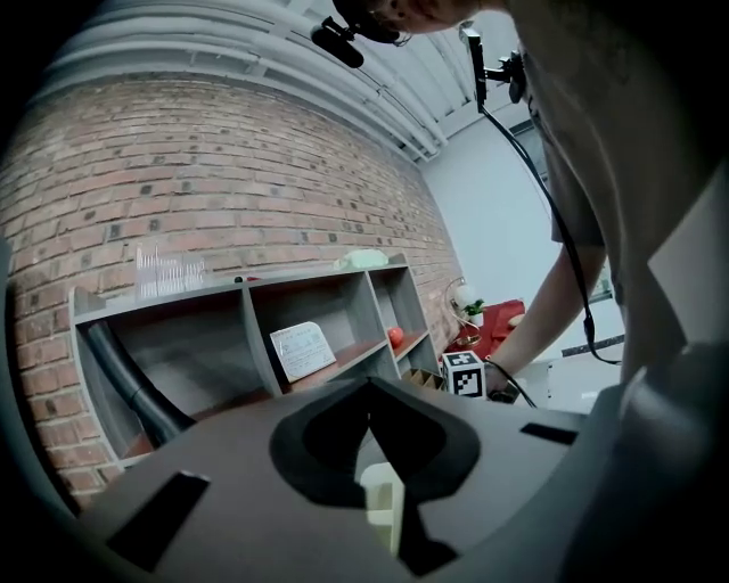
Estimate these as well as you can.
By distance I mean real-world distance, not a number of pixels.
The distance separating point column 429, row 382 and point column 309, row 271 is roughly 612 mm.
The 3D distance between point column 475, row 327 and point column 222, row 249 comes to 1474 mm.
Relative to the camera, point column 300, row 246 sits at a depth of 515 mm.
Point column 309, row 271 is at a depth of 518 mm.
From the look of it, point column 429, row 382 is 614 mm from the camera.
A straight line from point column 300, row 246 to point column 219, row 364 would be 394 mm long.
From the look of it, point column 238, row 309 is 339 mm from the camera.
